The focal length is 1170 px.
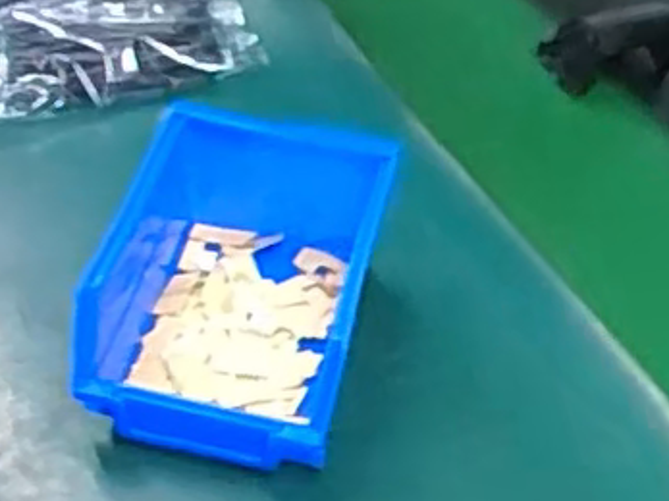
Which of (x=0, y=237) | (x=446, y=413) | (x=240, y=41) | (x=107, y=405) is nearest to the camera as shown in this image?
(x=107, y=405)

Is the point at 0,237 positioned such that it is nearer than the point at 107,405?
No

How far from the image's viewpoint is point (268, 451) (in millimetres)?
474

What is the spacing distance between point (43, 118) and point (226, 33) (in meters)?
0.12

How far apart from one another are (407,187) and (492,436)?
0.458 ft

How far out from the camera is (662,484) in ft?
1.62

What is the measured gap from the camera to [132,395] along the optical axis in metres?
0.47

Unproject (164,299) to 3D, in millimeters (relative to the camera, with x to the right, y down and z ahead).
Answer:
(-78, 23, 538)

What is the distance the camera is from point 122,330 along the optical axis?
521mm

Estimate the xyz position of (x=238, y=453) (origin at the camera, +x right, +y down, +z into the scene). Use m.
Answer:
(-0.039, 0.083, 0.477)

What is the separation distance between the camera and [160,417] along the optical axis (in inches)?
18.70

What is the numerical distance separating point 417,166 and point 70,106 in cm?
18.9

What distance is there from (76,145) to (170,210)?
0.304 feet

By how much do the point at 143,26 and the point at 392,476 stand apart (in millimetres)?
295

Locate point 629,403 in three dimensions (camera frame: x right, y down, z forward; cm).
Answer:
(13.2, 6.8, 52.4)

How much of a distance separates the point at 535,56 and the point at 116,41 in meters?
0.24

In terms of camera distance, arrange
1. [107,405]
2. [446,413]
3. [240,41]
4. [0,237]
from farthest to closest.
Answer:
[240,41]
[0,237]
[446,413]
[107,405]

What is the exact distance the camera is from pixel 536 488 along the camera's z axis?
1.632 ft

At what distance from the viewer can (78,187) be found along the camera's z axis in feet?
2.00

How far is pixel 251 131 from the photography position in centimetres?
53.1

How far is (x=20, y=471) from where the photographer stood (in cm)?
48.9

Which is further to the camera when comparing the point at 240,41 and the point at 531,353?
the point at 240,41

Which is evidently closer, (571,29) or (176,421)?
(176,421)
